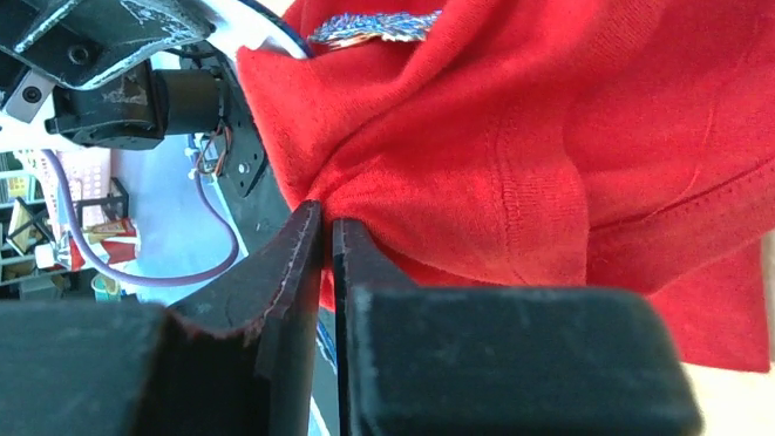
### is the garment at column 559, row 108 left of the jaws
Yes or no?
No.

### find the forward offset of the garment at column 559, row 108 from the fingertips along the gripper's axis
Give it in cm. Roughly is fine.
2 centimetres.

